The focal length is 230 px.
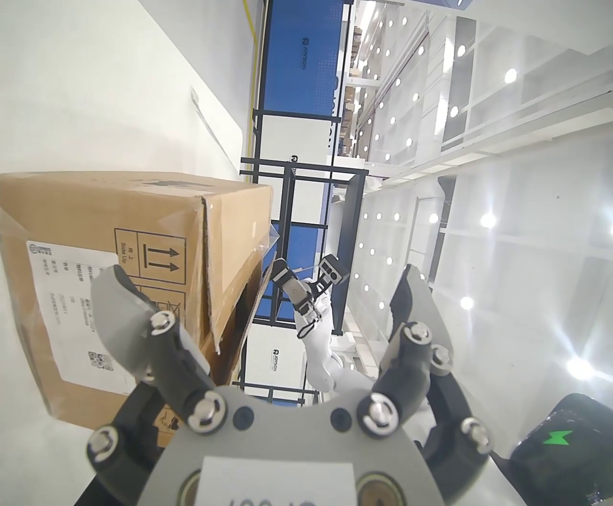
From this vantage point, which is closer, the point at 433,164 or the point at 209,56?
the point at 209,56

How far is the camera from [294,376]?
339.9 centimetres

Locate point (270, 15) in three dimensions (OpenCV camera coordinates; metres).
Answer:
(-0.280, -2.986, 2.637)

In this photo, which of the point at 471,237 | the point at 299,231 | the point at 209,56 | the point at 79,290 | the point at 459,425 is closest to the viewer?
the point at 459,425

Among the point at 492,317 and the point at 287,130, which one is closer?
the point at 287,130

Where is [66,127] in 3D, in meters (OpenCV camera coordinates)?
(-0.206, -0.118, 0.191)

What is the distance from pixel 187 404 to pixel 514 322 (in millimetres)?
5542

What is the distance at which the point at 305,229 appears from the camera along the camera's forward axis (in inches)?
122.38

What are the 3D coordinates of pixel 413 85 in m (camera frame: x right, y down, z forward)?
(3.231, -4.619, 5.900)

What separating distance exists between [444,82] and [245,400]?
7.244 meters

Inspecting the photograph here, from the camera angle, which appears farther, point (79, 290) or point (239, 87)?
point (239, 87)

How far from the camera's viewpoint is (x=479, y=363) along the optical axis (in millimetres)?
4309

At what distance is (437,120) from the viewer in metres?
5.168

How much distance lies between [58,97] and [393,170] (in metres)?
7.331

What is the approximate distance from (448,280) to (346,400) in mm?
6371

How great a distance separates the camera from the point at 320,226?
3.064m

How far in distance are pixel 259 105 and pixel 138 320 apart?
11.072 ft

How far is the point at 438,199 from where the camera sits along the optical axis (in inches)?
218.08

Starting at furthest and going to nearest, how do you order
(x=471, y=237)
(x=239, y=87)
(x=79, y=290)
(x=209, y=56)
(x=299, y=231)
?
(x=471, y=237)
(x=299, y=231)
(x=239, y=87)
(x=209, y=56)
(x=79, y=290)

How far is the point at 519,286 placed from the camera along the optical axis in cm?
379.7

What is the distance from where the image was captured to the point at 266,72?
9.058 feet

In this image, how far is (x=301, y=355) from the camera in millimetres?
3332

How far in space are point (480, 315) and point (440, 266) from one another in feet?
4.759
